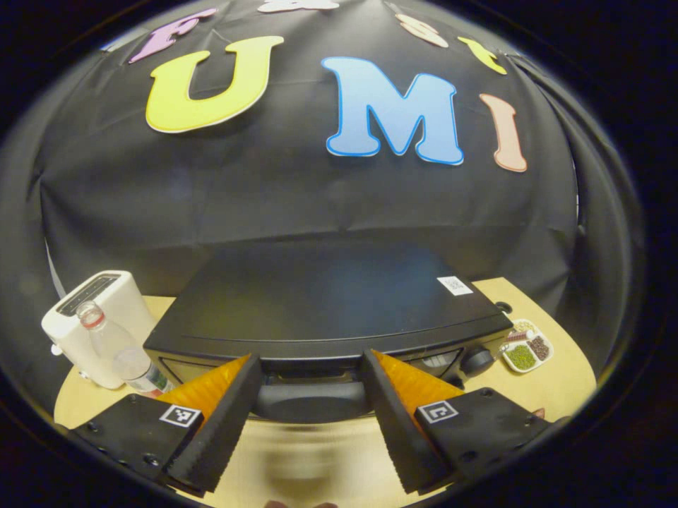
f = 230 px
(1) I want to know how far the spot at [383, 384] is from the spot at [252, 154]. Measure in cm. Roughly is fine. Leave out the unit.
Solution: 45
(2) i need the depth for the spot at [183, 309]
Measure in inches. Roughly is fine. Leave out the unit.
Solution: 7
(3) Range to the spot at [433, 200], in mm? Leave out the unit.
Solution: 491
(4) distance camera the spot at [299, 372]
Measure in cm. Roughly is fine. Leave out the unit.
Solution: 14
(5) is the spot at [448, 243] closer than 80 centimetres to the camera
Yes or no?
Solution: yes
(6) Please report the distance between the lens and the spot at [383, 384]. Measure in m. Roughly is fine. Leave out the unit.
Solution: 0.10
